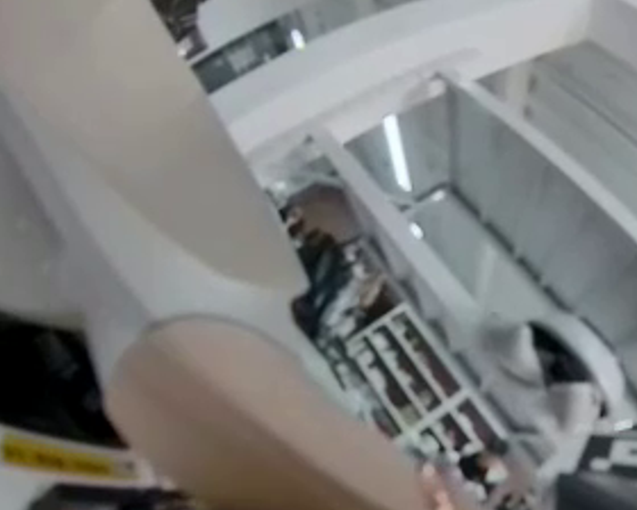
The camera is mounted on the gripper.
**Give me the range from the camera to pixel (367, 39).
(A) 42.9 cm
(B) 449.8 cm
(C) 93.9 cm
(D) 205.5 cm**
C

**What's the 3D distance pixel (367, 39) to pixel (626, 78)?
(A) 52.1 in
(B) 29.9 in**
A

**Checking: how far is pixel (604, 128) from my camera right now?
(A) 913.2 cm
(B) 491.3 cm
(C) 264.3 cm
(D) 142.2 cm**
D

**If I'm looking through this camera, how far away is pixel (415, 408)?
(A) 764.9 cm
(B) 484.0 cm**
B

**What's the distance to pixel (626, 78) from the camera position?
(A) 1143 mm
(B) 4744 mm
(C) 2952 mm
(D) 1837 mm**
A

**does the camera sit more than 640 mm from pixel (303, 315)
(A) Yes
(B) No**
A

